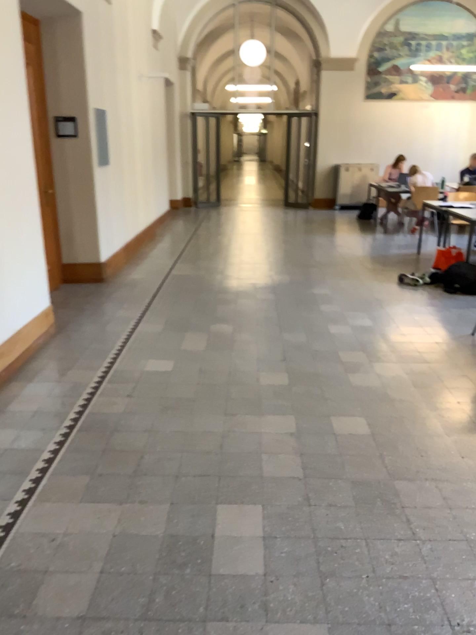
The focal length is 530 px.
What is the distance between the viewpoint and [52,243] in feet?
15.5

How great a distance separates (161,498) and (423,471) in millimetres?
1245

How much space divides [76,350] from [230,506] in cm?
212

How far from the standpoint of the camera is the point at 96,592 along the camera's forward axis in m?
1.86

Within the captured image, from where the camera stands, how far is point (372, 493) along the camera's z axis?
7.82 ft

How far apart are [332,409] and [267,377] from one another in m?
0.57

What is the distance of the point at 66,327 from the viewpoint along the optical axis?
4.43m

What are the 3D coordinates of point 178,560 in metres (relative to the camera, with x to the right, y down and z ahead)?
(-0.22, 0.94, 2.00)

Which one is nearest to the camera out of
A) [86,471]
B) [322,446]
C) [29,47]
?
[86,471]

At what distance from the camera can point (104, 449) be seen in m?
2.72

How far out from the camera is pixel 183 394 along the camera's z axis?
3.32 meters

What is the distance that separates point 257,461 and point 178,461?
0.39 meters

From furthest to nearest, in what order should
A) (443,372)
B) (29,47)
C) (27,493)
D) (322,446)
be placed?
(29,47) → (443,372) → (322,446) → (27,493)

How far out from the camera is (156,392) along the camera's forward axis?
3344 millimetres

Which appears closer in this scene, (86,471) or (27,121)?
(86,471)

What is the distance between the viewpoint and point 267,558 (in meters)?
2.01

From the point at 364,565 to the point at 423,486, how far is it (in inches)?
24.2

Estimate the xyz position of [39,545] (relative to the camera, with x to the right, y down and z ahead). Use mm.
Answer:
(-765, 912, 2064)

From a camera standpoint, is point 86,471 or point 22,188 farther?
point 22,188

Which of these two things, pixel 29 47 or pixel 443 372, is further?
pixel 29 47

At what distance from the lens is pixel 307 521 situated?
2.20 metres

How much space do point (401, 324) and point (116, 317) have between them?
8.11 ft

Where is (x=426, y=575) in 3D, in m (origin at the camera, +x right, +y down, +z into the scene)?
(0.69, 0.96, 1.94)
